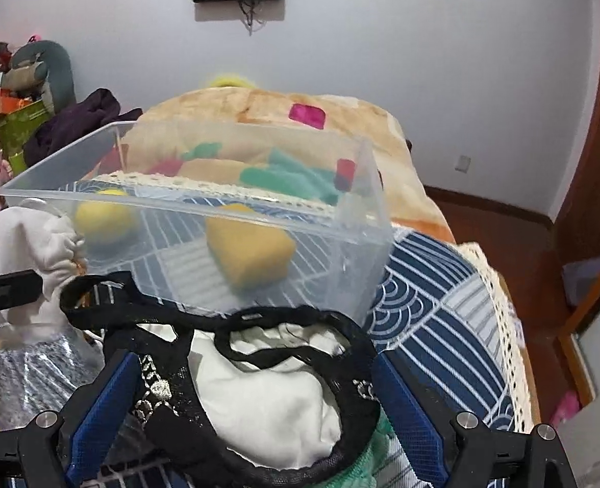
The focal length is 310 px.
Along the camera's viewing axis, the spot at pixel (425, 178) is 164.0 centimetres out.
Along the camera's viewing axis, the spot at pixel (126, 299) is 12.7 centimetres out.
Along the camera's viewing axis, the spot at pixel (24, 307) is 11.0 centimetres out.
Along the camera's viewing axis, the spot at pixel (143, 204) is 13.6 centimetres out.
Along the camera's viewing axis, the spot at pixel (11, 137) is 95.2 centimetres out.
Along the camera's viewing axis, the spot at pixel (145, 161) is 29.6 centimetres out.
